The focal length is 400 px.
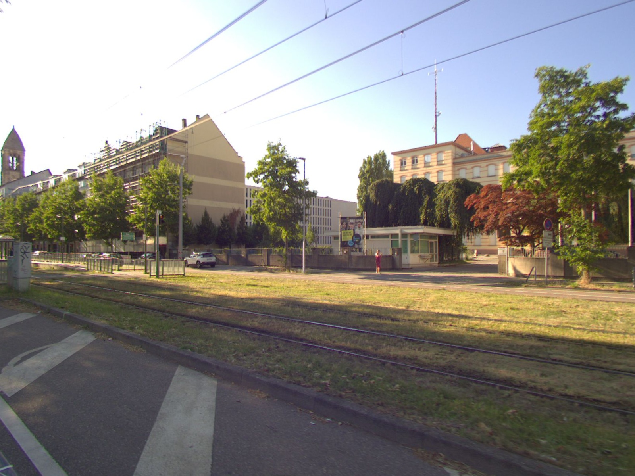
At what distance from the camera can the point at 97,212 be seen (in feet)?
171

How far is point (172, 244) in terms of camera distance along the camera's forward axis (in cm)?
5210

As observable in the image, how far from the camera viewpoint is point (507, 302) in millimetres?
12004

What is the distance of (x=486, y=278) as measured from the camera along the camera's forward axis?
25.4 m

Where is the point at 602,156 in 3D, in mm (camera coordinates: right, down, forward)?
(13139, -3685, 19457)

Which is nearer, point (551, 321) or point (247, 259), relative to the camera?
point (551, 321)

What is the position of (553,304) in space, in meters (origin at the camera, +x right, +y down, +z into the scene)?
(6.62, 1.83, 11.72)

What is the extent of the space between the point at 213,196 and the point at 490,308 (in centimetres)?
5214

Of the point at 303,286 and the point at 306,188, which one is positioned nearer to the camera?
the point at 303,286

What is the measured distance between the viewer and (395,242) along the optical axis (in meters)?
34.3

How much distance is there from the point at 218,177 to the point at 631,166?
50086 millimetres

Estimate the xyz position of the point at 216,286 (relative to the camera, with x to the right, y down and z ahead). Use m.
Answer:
(-4.35, 2.01, 16.63)

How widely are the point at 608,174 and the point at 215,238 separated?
46.0 meters

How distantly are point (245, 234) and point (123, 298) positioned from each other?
48.5m

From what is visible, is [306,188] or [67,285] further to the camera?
[306,188]

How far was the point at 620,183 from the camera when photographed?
1964 cm

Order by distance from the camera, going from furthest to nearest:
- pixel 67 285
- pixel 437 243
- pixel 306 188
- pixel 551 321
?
pixel 437 243
pixel 306 188
pixel 67 285
pixel 551 321

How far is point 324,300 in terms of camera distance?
39.8 ft

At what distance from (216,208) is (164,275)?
38.2 metres

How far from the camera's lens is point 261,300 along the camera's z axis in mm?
11776

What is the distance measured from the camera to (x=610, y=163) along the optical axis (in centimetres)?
1924

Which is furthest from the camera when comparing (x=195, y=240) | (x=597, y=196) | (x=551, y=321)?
(x=195, y=240)

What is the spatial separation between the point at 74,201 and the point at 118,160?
1279cm
